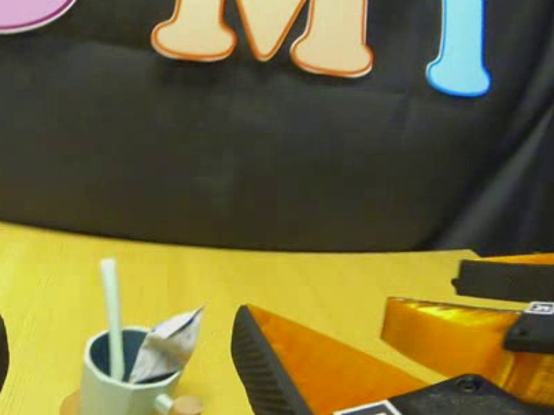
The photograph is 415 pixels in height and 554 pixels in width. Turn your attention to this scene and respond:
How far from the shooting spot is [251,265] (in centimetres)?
68.6

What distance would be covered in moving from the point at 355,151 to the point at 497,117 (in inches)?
15.53

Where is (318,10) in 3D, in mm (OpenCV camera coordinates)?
(82, -326, 604)

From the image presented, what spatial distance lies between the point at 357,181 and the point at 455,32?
0.367 metres

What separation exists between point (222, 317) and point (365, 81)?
0.460m

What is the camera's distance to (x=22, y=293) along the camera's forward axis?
45.0 cm

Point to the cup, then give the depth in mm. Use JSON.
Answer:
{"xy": [124, 396], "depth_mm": 273}

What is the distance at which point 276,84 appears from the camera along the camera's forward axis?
629 millimetres

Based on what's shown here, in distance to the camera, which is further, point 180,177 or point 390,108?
point 390,108

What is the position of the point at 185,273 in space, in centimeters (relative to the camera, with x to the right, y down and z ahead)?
(-12.5, 10.8, 61.4)

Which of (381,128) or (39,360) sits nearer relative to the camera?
(39,360)

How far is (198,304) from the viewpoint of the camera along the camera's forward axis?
1.804 feet

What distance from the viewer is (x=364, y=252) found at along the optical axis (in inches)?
33.54

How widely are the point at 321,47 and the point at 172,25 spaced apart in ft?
0.771

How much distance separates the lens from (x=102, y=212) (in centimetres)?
61.7

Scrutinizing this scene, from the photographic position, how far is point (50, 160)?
548mm

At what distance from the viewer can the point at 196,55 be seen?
0.558 meters

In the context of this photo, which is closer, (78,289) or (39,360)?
(39,360)
